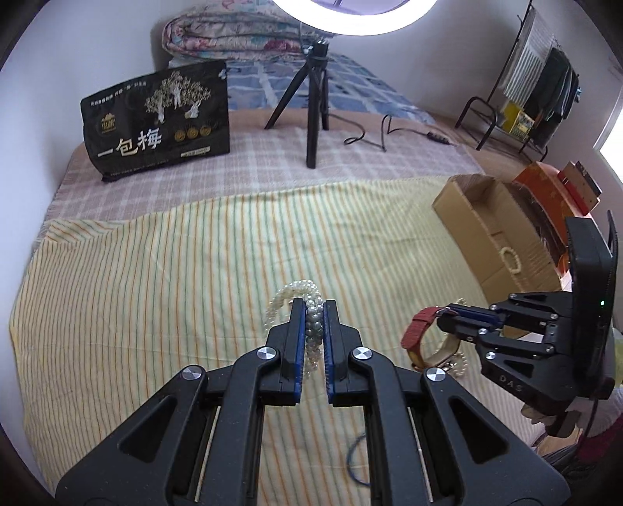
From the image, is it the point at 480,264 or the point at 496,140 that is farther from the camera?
the point at 496,140

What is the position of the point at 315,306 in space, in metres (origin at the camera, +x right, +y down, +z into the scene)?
(0.001, 0.031, 0.121)

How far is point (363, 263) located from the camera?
266 millimetres

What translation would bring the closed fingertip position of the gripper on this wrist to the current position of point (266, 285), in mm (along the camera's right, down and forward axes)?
(-45, 4, 101)

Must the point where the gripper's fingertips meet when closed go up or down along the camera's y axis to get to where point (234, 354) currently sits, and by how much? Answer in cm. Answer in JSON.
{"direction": "down", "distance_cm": 6.1}

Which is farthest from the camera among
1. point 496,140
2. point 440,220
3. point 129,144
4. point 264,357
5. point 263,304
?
point 496,140

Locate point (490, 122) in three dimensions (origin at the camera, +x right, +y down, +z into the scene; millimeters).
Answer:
(1363, -952, 1279)

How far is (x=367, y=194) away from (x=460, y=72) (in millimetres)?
2063

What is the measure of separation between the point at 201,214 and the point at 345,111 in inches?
16.43

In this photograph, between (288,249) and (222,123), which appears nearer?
(288,249)

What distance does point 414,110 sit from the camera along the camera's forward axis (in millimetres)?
680

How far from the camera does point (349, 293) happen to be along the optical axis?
0.241 meters

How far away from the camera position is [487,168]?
4.190 ft

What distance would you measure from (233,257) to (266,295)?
0.179 feet

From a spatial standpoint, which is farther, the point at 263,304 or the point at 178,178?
the point at 178,178

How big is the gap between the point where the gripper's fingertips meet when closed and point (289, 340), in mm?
44

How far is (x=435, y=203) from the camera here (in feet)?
1.102

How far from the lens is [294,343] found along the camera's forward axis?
3.38 inches

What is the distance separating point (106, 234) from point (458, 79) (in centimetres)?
235.7

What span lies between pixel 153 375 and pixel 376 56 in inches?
73.49

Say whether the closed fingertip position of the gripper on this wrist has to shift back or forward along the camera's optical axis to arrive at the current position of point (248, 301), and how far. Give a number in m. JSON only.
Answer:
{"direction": "forward", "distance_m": 0.088}

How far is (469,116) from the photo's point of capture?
163.4cm

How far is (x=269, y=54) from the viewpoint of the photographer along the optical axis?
0.763 metres

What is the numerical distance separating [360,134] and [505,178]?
1581mm

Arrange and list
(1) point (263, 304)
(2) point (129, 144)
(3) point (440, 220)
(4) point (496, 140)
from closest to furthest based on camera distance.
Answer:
(1) point (263, 304) → (2) point (129, 144) → (3) point (440, 220) → (4) point (496, 140)

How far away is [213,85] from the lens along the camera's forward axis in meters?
0.258

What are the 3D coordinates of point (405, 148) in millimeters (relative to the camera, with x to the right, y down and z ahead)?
(196, -203, 447)
